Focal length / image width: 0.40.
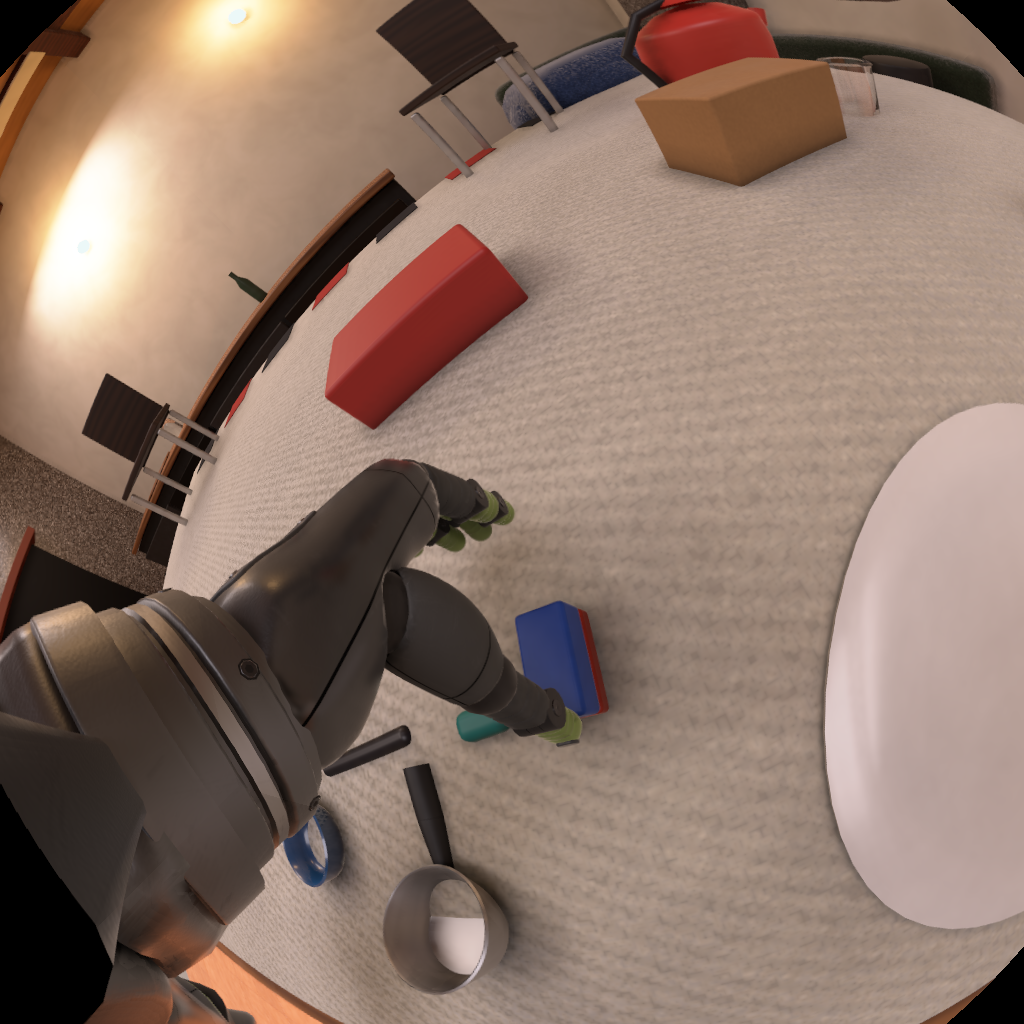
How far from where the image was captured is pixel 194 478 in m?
1.497

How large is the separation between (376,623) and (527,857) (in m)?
0.202

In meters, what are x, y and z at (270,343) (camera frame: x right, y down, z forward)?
(-1.354, -0.945, 1.855)

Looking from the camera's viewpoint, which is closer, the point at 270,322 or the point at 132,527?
the point at 270,322

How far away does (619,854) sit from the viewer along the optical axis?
0.496 ft

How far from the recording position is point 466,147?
2.068m

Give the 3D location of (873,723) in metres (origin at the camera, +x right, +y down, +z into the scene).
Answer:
(0.158, 0.092, 0.108)

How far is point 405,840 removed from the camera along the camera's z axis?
0.220m

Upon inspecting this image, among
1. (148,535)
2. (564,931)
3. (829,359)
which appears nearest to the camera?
(564,931)

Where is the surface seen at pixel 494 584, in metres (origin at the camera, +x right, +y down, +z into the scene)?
(-0.012, 0.049, 0.268)

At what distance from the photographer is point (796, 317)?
207 millimetres

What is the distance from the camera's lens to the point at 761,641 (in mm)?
162

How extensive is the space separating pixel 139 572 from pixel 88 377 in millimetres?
2170

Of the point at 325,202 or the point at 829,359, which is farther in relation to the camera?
the point at 325,202

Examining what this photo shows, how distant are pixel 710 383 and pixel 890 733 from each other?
225mm

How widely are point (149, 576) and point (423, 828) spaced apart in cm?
502.0

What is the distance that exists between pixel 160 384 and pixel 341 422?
12.215 feet

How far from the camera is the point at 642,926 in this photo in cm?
12.2

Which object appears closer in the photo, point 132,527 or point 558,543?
point 558,543

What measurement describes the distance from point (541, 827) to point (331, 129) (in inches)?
133.67

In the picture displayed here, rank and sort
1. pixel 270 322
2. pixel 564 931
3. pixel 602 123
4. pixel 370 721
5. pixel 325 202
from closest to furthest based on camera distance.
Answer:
pixel 564 931 < pixel 370 721 < pixel 602 123 < pixel 270 322 < pixel 325 202

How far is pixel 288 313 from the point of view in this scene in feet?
5.809

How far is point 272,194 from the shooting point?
188.6cm
